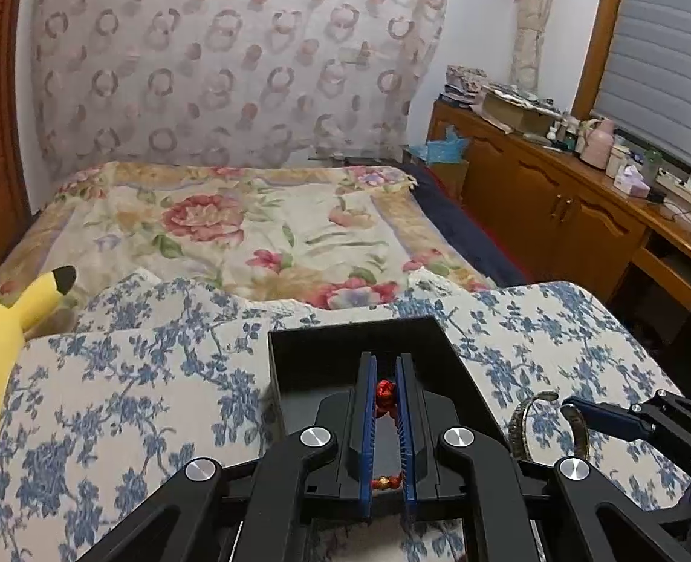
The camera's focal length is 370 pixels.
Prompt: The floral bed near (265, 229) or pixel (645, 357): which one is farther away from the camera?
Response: the floral bed near (265, 229)

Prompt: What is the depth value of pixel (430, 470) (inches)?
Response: 2.7 in

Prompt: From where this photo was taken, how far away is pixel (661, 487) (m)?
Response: 0.205 m

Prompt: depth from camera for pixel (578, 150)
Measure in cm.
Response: 144.9 cm

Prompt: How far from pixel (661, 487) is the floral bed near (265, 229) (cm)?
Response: 101.0 cm

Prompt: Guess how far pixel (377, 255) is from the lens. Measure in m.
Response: 0.967 m

